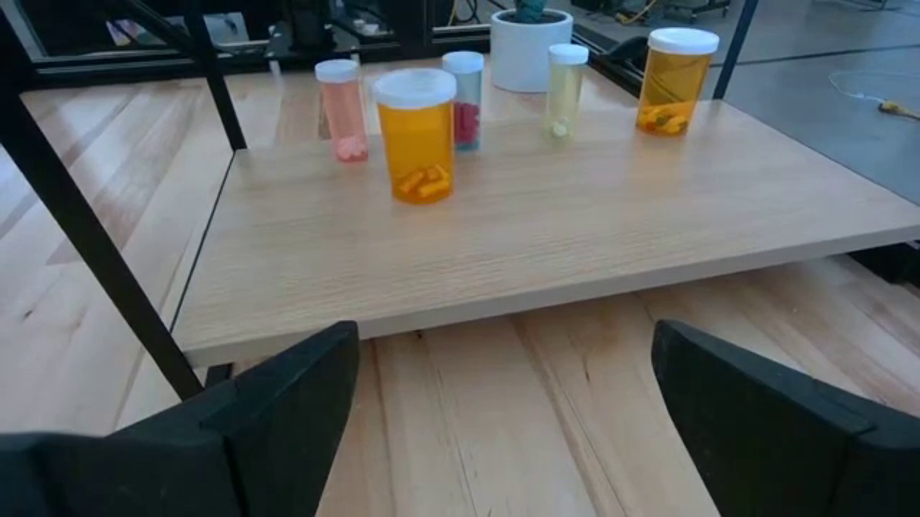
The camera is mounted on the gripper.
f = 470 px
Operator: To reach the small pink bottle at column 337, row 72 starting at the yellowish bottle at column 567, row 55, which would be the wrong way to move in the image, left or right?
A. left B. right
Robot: B.
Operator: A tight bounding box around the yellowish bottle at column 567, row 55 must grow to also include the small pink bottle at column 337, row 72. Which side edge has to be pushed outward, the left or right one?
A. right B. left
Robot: B.
